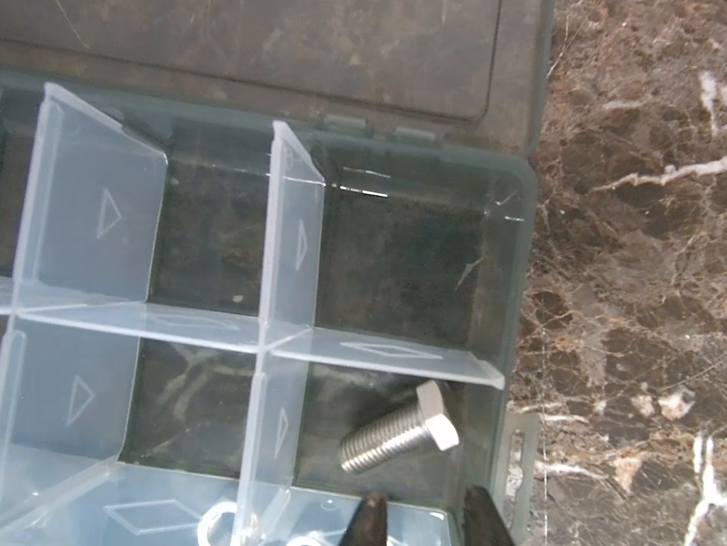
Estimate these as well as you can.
Q: Would you say pixel <176, 259> or the silver screw near <399, 427> is farther from the camera?
A: pixel <176, 259>
Q: How far is the silver screw near <399, 427> away from pixel <574, 427>? Report lengths in m.
A: approximately 0.081 m
Q: distance camera pixel <715, 417>
Report lengths in m.
A: approximately 0.149 m
Q: So how far away from us is pixel <253, 541> in this picture? Report lengths in m.
A: approximately 0.126 m
Q: Is pixel <314, 365> in excess of 0.26 m from the lens?
A: no
Q: how far away is pixel <332, 446> from the camera in this shot
Report lengths in m.
A: approximately 0.170 m
